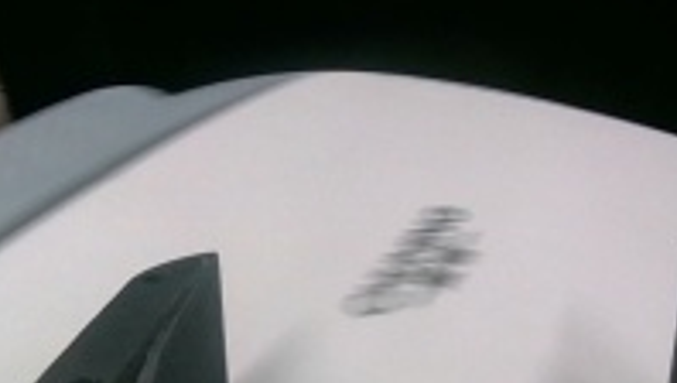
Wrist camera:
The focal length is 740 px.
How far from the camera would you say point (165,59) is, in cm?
It's roughly 146.1 cm from the lens.

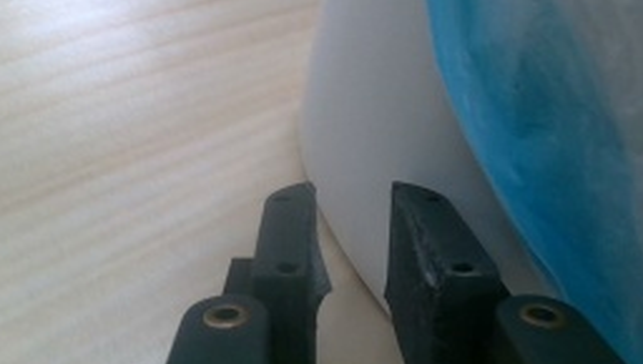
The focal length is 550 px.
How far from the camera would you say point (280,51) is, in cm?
It's roughly 19.3 cm from the lens.

